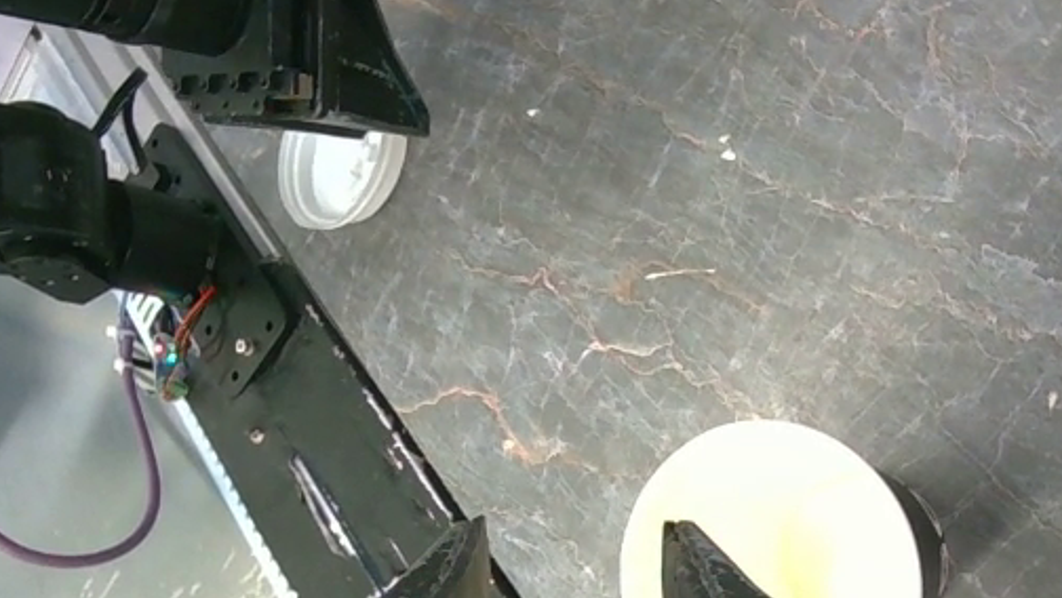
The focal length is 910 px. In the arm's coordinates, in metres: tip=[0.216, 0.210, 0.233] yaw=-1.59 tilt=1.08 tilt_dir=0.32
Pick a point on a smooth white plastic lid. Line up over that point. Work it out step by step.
Smooth white plastic lid: at (336, 171)
Spot straight below the gripper: (802, 531)
Gap right in the picture ≈ -0.297 m
Gap up in the picture ≈ 0.198 m
Picture right, in the arm's axes = (cos(yaw), sin(yaw)) = (cos(-1.59), sin(-1.59)) = (-0.019, -1.000)
Picture up, in the arm's axes = (-sin(yaw), cos(yaw)) = (1.000, -0.019)
Move = gap right · picture right + gap up · picture up = -0.297 · (-0.019, -1.000) + 0.198 · (1.000, -0.019) = (0.204, 0.293) m
New position = tip + move = (0.216, 0.210) + (0.204, 0.293) = (0.420, 0.503) m
Distance to move = √(0.204² + 0.293²) = 0.357 m
Already lined up (within 0.02 m)? 0.357 ≥ 0.02, so no
